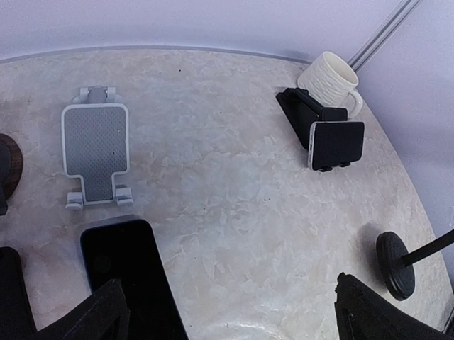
Prompt: Suppose a gust pushed the white mug at (328, 79) leftward in the camera's view. Would that bring it nearer to the dark phone at (120, 251) side to side?
Response: yes

Prompt: Is the horizontal gap from the dark phone at (120, 251) to the left edge bigger than half the image width?
Response: no

